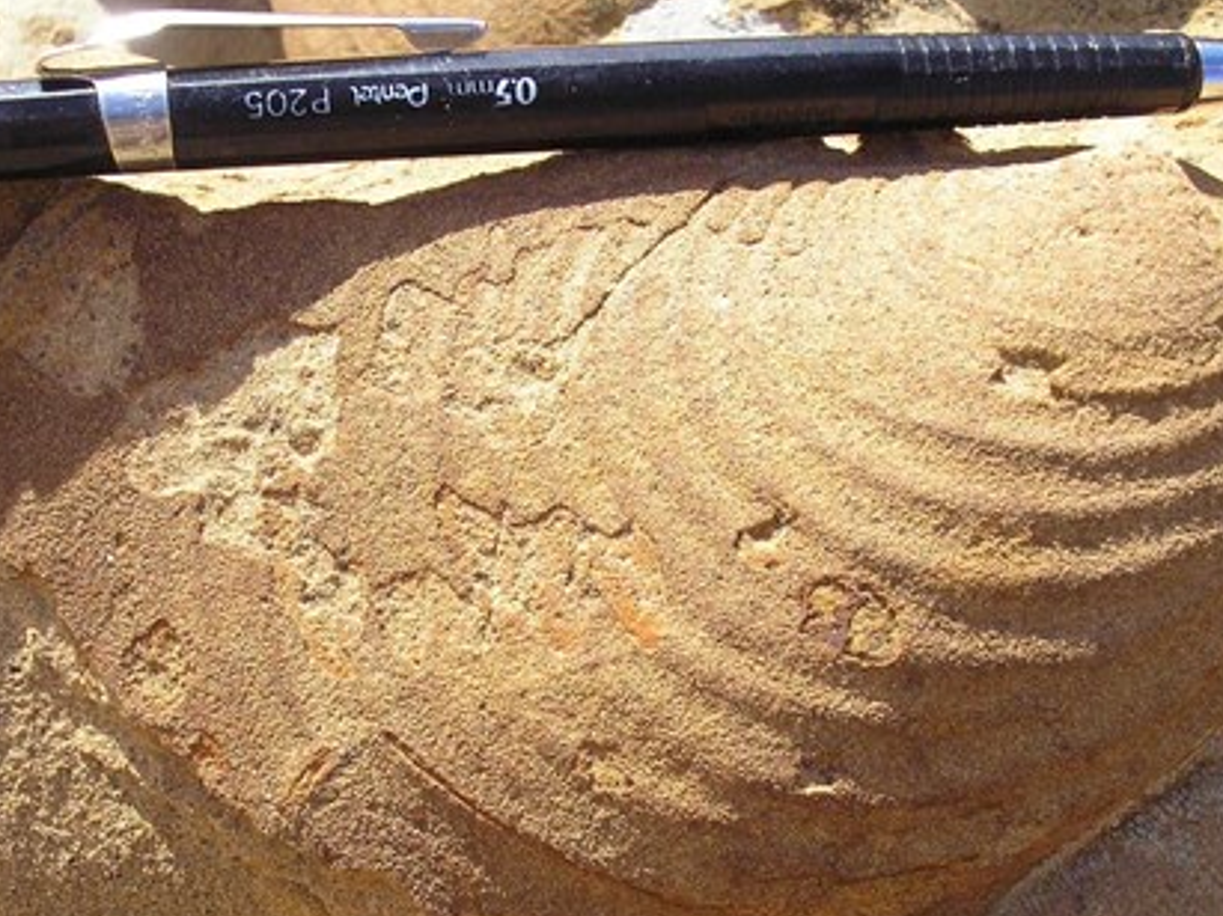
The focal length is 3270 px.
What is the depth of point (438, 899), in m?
0.273
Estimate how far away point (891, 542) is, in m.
0.268
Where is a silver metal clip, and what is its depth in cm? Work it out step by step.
Location: (162, 22)
Endpoints: (37, 63), (483, 22)
Apparent size = sqrt((483 - 37)^2 + (63 - 22)^2) = 448 px
Physical size: about 4.0 cm
Distance from the camera = focal length * physical size / apparent size = 3270 * 4.0 / 448 = 29.2 cm
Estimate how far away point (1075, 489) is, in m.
0.270
